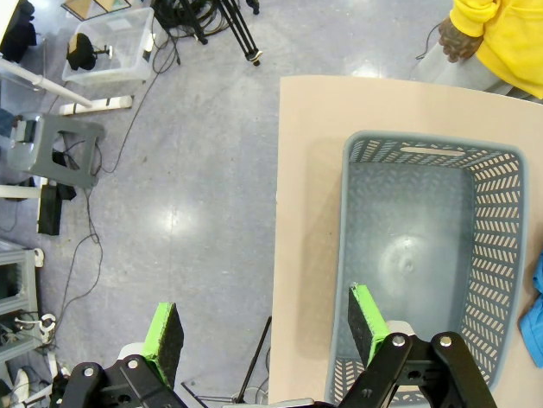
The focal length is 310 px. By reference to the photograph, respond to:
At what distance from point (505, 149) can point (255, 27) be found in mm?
1374

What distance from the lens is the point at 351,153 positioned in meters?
0.335

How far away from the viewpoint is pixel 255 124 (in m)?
1.326

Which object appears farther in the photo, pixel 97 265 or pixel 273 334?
pixel 97 265

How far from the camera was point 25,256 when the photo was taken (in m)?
1.297

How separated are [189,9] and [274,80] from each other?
0.490 meters

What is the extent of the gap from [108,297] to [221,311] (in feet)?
2.015

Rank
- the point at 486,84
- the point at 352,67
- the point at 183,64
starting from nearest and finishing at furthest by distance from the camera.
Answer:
the point at 486,84, the point at 352,67, the point at 183,64

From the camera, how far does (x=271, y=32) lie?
1331mm

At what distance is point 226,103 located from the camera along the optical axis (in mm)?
1348

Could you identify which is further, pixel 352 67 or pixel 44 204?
pixel 44 204

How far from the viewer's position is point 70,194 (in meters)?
1.414

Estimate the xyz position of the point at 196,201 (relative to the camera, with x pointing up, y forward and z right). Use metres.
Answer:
(0.010, 1.352, -0.331)

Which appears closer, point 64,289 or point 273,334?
point 273,334

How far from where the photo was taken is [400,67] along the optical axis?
4.090 ft

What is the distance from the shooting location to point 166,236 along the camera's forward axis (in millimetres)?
1366

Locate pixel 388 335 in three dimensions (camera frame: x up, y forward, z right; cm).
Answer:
(-4.7, 9.9, 4.2)

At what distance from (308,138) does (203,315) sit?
1149 mm

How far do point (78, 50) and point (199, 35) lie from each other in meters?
0.660

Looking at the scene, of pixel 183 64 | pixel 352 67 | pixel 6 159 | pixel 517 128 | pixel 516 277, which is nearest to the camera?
pixel 516 277

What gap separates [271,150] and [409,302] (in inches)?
39.56

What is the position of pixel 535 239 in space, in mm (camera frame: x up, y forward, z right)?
(-56, 371, 426)

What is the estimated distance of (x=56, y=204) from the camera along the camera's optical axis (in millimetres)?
1417
